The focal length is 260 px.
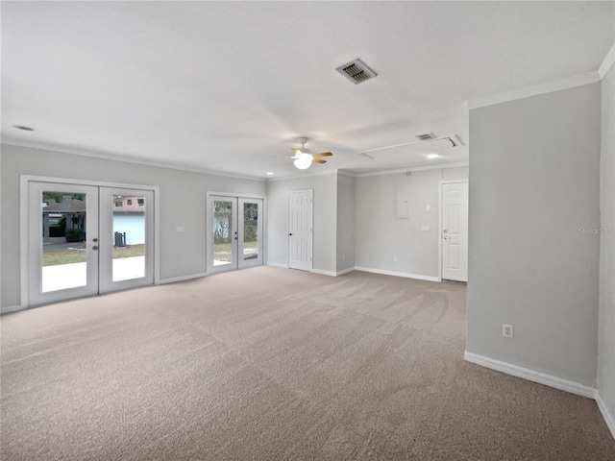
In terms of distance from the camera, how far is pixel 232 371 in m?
2.42

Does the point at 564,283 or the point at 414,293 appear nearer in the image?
the point at 564,283

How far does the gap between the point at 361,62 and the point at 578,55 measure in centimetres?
153

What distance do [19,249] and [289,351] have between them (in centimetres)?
446

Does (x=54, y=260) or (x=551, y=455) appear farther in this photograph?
(x=54, y=260)

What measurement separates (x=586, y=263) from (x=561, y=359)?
84 centimetres

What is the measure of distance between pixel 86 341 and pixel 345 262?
16.7 ft

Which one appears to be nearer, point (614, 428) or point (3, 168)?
point (614, 428)

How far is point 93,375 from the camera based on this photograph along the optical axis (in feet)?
7.70

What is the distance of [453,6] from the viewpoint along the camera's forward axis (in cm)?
141

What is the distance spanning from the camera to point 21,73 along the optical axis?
6.81ft

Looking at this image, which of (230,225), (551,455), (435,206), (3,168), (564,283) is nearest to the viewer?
(551,455)

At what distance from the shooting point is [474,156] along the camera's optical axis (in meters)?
2.55

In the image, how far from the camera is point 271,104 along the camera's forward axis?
2611mm

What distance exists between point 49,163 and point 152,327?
3.30 meters

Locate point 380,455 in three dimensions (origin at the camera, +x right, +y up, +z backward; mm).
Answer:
(442, -1372, -1560)

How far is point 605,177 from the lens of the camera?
1946 millimetres

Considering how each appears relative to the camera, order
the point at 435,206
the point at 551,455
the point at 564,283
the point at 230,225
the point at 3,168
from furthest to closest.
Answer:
the point at 230,225, the point at 435,206, the point at 3,168, the point at 564,283, the point at 551,455

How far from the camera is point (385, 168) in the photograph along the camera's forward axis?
6.10 meters

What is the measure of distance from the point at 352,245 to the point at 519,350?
460 centimetres

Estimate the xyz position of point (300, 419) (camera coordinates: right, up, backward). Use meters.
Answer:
(-0.05, -1.36, -1.84)

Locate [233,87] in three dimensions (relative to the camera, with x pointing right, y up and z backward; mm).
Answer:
(-666, 1277, -2293)

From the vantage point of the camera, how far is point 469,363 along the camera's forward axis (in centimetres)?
255
